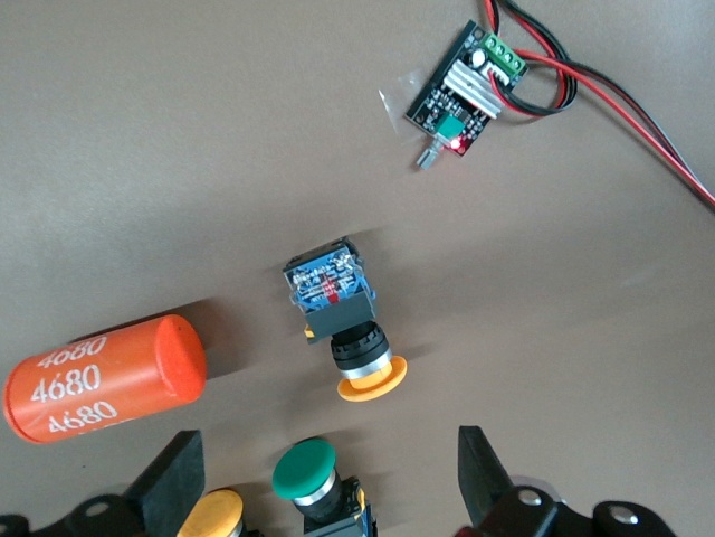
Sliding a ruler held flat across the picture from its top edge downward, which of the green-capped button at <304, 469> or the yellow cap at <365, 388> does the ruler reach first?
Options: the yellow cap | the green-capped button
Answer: the yellow cap
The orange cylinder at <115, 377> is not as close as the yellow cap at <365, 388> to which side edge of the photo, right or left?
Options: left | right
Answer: right
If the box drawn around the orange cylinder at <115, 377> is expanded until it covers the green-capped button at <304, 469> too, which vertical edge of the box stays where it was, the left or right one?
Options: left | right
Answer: left
